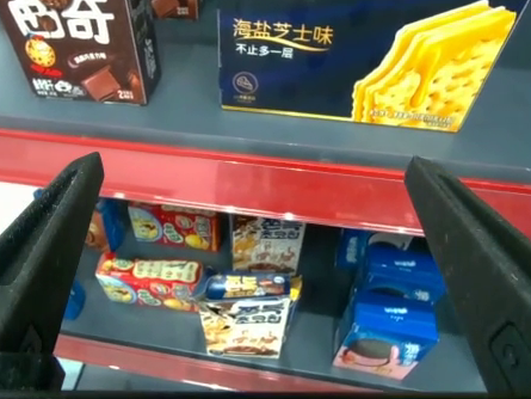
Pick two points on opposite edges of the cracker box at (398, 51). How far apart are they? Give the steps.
Physical size ≈ 15.6 cm
Edge pixels: (220, 51), (499, 51)
Size in the image = 499 - 220 = 279 px
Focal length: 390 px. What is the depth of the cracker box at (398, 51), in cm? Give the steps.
Depth = focal length * physical size / size in the image = 390 * 15.6 / 279 = 21.8 cm
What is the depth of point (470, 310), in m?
0.09
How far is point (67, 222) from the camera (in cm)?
9.7
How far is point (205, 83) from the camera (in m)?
0.30
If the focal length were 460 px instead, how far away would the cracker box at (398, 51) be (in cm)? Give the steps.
Depth = focal length * physical size / size in the image = 460 * 15.6 / 279 = 25.7 cm
